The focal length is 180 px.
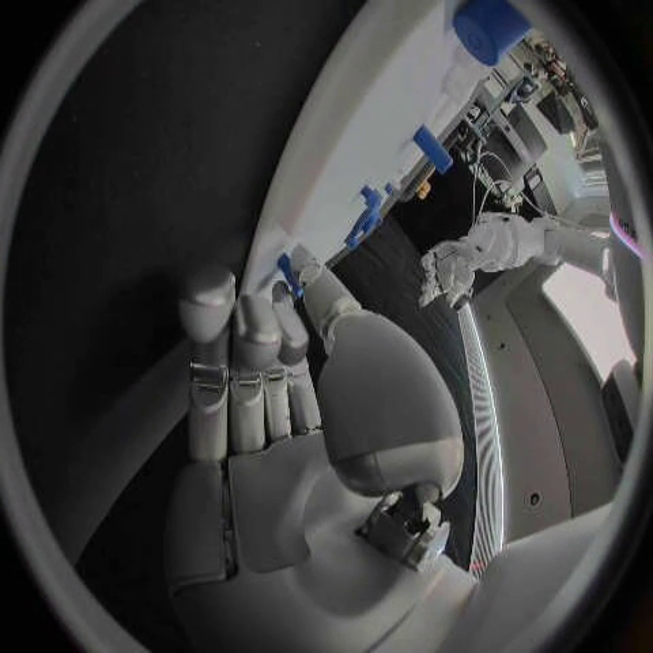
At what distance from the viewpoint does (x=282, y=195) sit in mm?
74

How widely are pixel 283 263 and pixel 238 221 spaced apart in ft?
0.154

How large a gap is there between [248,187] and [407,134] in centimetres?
11.6

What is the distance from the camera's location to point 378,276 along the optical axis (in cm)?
132.8

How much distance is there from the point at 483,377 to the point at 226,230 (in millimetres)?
2439

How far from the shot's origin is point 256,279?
0.384ft

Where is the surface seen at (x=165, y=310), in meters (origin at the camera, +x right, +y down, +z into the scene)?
(-0.074, -0.006, 0.067)

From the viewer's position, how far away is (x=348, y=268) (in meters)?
1.133

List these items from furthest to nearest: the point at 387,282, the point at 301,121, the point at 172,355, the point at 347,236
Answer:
the point at 387,282 → the point at 347,236 → the point at 172,355 → the point at 301,121

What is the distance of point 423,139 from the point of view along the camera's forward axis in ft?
0.347

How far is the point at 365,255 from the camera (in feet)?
4.443

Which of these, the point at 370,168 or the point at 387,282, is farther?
the point at 387,282

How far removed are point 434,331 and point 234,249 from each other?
1.849 meters

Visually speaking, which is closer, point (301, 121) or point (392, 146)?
point (301, 121)

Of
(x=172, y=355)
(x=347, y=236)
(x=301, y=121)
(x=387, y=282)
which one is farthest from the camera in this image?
(x=387, y=282)

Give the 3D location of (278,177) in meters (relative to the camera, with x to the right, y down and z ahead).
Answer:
(-0.019, -0.053, 0.070)

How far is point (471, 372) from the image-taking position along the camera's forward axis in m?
1.736

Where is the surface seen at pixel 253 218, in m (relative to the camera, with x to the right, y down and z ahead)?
(-0.035, -0.044, 0.084)

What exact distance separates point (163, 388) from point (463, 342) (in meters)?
2.887

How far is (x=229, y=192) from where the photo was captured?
59 mm

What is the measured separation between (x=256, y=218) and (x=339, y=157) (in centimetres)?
4.8

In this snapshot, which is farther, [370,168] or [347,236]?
[347,236]

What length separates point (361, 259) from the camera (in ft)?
4.217
